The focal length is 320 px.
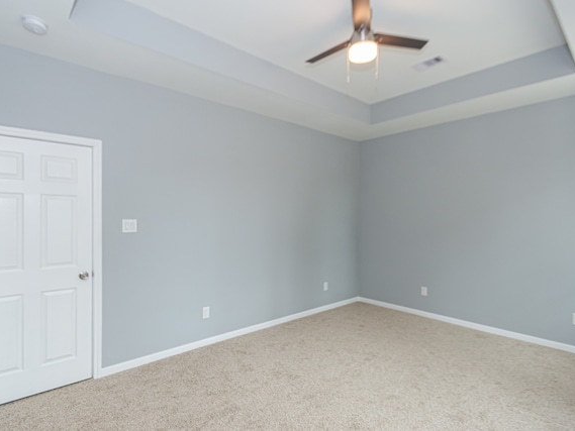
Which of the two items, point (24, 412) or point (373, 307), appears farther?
point (373, 307)

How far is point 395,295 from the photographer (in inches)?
191

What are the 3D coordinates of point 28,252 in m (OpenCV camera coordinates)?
(-2.03, 0.29, 2.51)

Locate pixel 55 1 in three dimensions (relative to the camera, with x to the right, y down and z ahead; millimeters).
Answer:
(-1423, -1312, 1960)

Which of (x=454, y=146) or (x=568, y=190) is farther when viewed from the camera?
(x=454, y=146)

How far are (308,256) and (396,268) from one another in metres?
1.39

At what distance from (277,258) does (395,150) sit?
2458 millimetres

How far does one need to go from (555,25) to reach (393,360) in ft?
10.5

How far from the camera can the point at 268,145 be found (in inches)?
161

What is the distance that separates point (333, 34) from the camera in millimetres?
2732

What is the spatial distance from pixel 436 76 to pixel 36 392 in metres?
4.76

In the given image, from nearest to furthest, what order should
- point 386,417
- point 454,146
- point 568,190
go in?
point 386,417 < point 568,190 < point 454,146

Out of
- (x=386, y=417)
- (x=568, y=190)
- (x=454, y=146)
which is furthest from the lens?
(x=454, y=146)

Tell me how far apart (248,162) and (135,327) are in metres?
2.13

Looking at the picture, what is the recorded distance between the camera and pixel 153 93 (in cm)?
310

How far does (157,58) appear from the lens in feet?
8.47

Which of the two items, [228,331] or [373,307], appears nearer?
[228,331]

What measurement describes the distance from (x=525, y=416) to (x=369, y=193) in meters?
3.47

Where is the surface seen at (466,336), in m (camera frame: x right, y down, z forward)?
(2.11, 1.43, 3.77)

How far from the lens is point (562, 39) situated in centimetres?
273

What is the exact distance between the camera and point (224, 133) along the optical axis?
12.0 feet

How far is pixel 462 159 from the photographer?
417 cm

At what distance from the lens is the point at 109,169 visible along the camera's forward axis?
9.39ft
